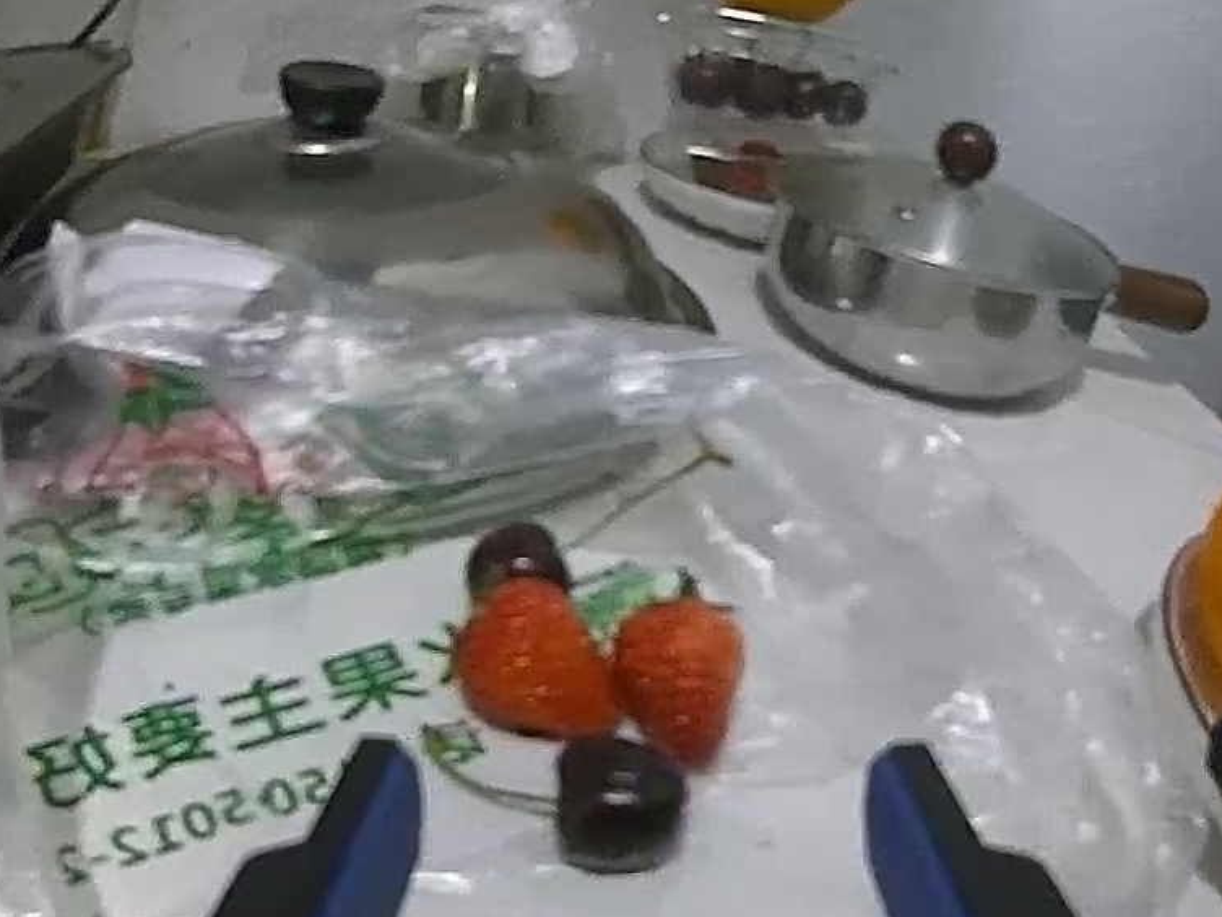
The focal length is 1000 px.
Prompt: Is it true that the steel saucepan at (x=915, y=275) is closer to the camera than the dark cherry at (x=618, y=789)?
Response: no

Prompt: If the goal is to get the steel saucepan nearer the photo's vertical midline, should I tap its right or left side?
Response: right

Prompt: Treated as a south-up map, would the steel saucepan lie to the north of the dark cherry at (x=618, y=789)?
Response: no

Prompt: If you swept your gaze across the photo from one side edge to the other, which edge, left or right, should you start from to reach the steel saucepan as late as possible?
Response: left

